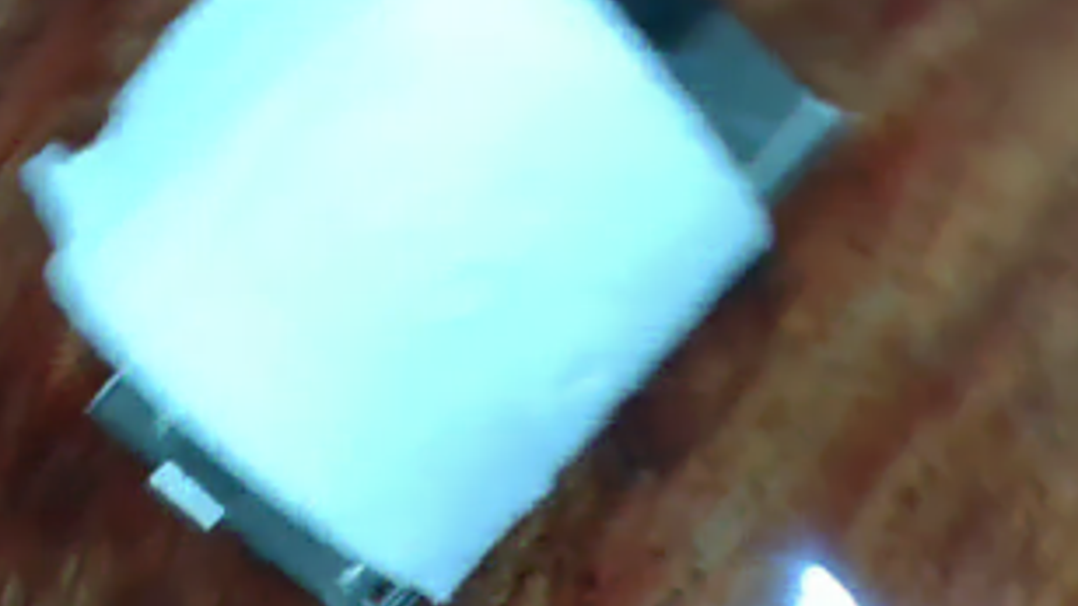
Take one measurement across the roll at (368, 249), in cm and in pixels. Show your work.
Physical span ~ 11.4 cm
Edges: (186, 433), (611, 7)
Span in the image = sqrt((611 - 186)**2 + (433 - 7)**2) = 602 px
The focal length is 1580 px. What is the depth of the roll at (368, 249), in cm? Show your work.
Depth = focal length * physical span / span in the image = 1580 * 11.4 / 602 = 29.9 cm
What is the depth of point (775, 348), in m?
0.419
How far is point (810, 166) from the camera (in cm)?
41.2
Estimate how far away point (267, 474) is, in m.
0.311
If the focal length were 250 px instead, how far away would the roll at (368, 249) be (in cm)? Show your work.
Depth = focal length * physical span / span in the image = 250 * 11.4 / 602 = 4.7 cm
